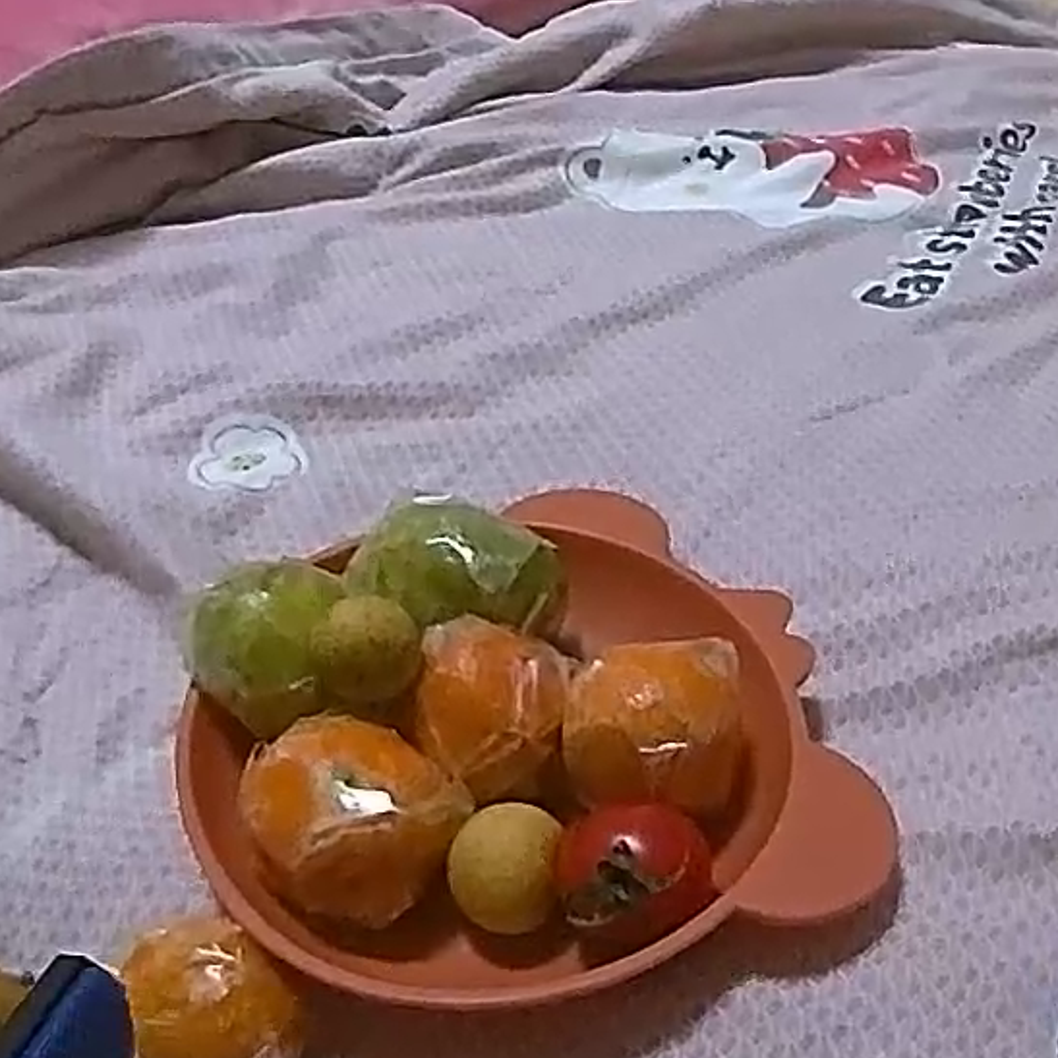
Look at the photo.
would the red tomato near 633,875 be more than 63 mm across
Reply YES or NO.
NO
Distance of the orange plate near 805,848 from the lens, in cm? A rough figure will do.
Its depth is about 22 cm.
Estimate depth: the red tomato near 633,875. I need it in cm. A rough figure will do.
That's 21 cm.
